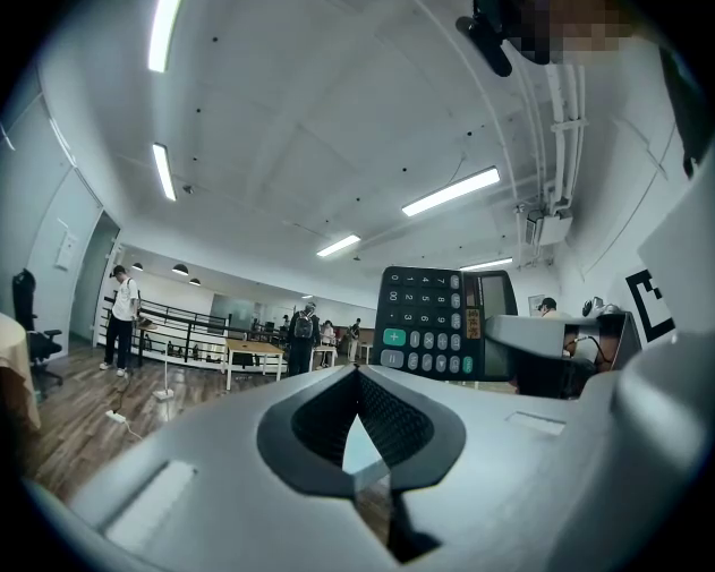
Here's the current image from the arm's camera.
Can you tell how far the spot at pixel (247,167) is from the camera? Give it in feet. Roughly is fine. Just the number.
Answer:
7
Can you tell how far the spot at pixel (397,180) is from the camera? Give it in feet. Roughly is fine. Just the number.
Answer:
8
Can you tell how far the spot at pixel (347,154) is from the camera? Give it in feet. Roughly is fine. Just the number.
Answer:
7
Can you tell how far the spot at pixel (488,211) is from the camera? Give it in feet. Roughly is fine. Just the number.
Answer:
9
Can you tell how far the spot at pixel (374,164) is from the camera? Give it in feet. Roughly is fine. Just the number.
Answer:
7
